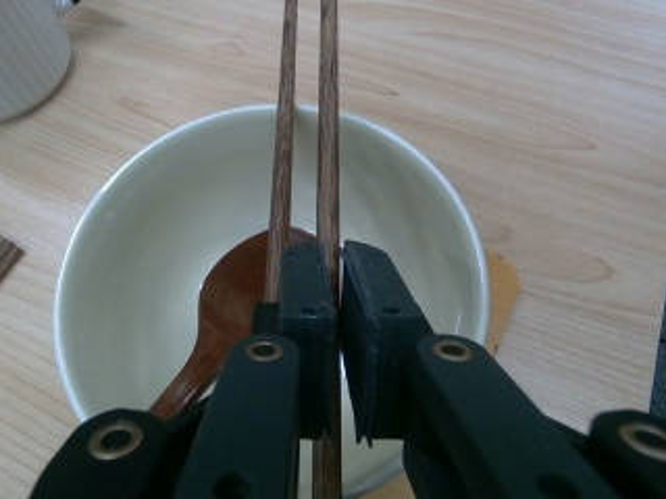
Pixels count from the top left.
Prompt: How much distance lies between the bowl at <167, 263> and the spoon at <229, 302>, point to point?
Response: From the bowl at <167, 263> to the spoon at <229, 302> it is 33 mm.

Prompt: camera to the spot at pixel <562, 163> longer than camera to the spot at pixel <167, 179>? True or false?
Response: true

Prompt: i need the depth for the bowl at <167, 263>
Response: The bowl at <167, 263> is at a depth of 163 mm.

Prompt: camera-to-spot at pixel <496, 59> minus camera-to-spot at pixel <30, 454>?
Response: Relative to the camera, the spot at pixel <496, 59> is deeper than the spot at pixel <30, 454> by 88 mm.

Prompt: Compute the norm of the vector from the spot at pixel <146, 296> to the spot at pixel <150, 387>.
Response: The vector from the spot at pixel <146, 296> to the spot at pixel <150, 387> has a length of 32 mm.

